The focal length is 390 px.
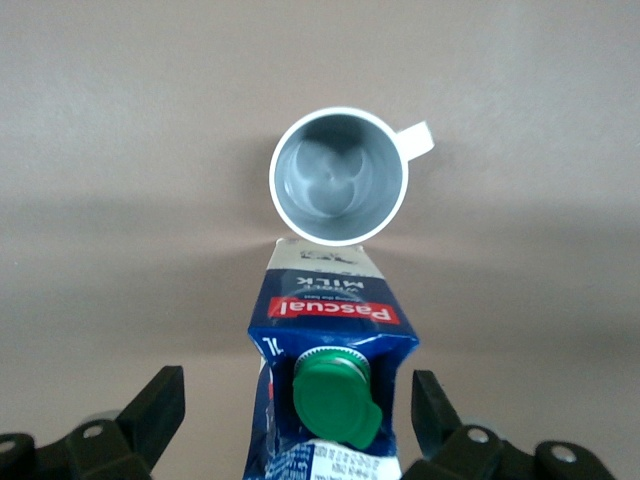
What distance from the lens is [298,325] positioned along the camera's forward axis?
155mm

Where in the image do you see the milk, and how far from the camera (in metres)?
(330, 375), 0.143 metres

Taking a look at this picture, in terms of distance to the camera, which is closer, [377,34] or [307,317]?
[307,317]

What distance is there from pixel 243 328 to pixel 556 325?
0.289 meters

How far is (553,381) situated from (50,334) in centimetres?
46.9

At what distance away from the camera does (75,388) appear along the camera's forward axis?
356 millimetres

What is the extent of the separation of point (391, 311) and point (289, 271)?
0.069m

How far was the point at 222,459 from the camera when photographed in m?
0.376

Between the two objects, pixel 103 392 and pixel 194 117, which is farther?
pixel 103 392

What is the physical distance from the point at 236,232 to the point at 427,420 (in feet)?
0.794

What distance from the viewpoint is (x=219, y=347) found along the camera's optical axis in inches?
13.87

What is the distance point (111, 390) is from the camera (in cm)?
35.7

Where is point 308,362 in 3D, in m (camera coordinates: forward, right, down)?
(0.146, -0.006, 0.045)

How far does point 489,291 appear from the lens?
0.348 meters

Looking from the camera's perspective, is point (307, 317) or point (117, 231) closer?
point (307, 317)

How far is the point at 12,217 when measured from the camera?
0.323 m

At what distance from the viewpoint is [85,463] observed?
89 mm

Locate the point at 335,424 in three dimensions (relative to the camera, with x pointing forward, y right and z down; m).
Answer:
(0.144, 0.005, 0.067)
